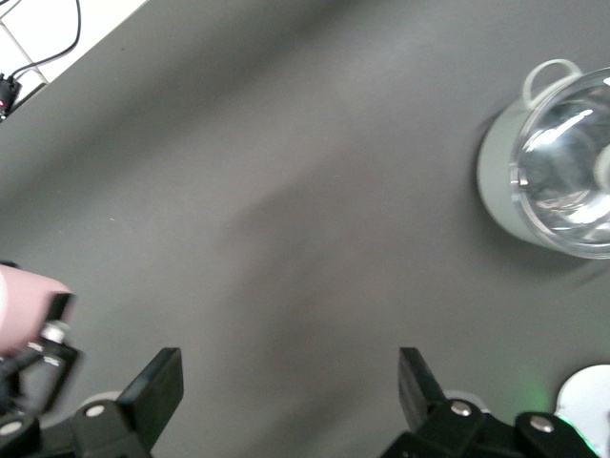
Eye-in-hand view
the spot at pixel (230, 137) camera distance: 62 cm
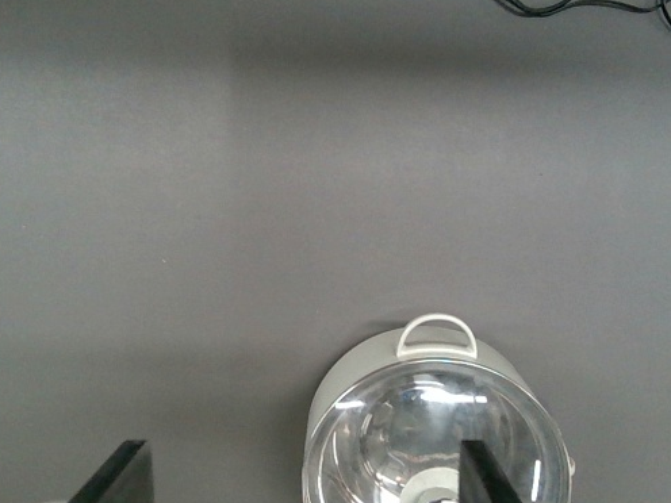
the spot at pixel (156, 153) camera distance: 58 cm
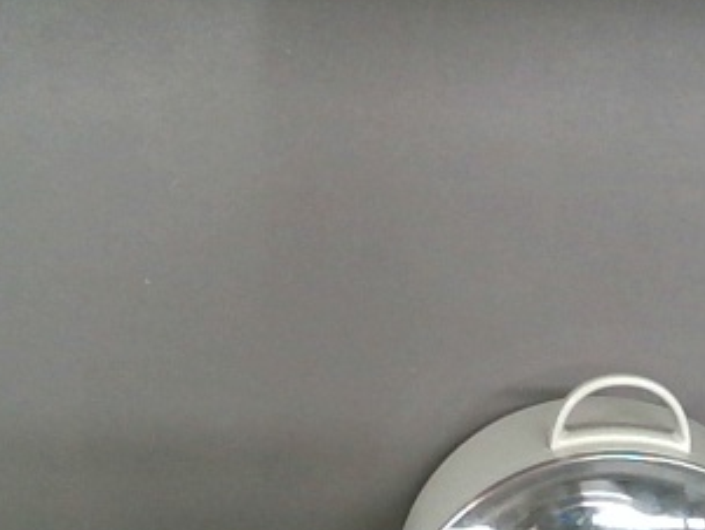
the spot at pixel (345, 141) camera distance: 58 cm
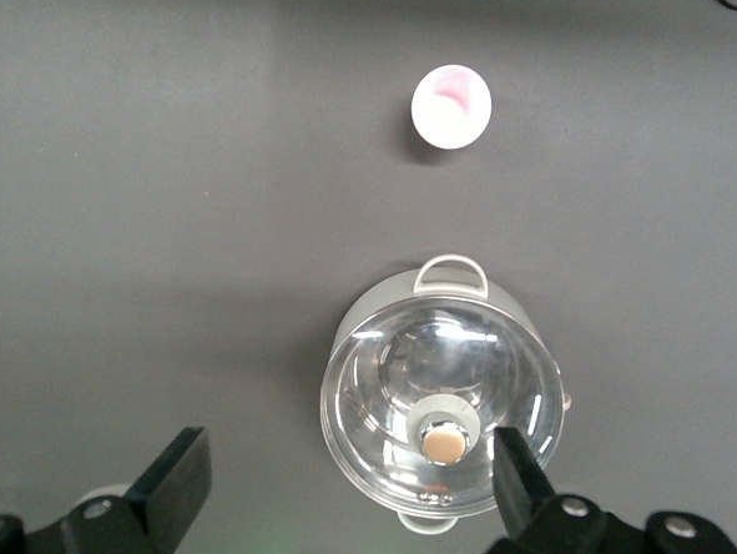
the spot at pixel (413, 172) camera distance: 56 cm
